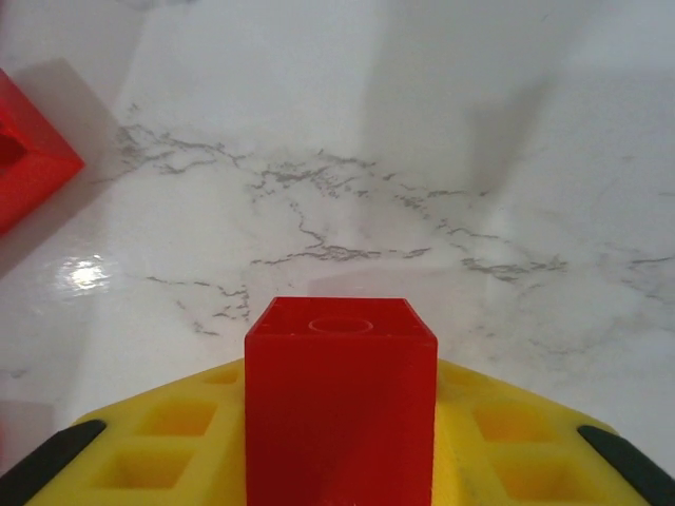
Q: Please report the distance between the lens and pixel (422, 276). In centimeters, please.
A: 11.3
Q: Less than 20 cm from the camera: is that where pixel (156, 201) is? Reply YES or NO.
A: YES
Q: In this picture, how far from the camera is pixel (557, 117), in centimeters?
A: 11.2
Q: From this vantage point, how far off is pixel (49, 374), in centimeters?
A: 10.9
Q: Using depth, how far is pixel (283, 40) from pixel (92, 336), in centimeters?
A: 9.3
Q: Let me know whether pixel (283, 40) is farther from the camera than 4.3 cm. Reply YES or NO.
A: YES
